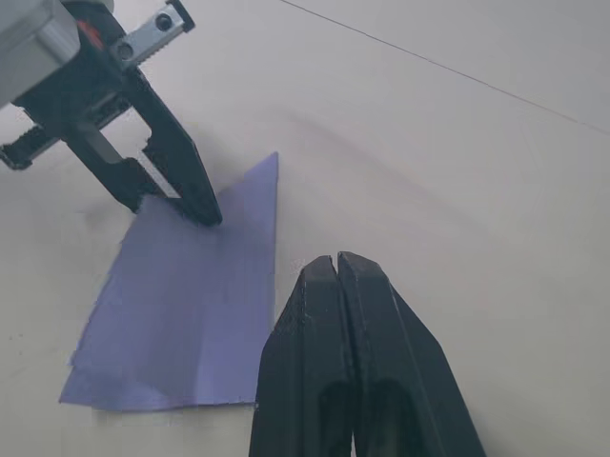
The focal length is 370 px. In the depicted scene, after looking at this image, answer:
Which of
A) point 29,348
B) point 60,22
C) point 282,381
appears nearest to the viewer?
point 282,381

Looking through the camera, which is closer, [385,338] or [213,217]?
[385,338]

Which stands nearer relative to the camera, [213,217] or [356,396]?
[356,396]

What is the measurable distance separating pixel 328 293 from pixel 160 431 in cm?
11.3

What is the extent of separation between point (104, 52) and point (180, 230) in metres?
0.083

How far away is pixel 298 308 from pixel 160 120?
0.443ft

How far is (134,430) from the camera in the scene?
14.2 cm

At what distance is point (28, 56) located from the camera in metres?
0.122

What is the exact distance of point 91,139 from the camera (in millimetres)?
172

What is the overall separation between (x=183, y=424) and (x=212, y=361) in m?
0.025

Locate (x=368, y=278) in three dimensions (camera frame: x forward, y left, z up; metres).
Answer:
(0.074, -0.013, -0.011)

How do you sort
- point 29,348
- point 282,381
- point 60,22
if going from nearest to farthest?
point 282,381 < point 60,22 < point 29,348

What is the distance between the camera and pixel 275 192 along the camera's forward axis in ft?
0.706

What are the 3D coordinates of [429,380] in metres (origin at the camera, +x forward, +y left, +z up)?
(0.059, -0.020, -0.025)

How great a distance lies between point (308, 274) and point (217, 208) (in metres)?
0.121

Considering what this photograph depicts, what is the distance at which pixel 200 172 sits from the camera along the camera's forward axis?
18.2cm

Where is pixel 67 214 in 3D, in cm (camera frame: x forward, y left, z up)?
(22.8, 14.7, 0.6)

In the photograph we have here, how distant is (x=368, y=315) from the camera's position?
0.217 ft

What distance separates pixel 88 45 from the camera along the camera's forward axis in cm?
14.2

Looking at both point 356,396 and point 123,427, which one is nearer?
point 356,396

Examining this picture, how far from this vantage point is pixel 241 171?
0.753 ft

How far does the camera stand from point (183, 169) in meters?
0.179
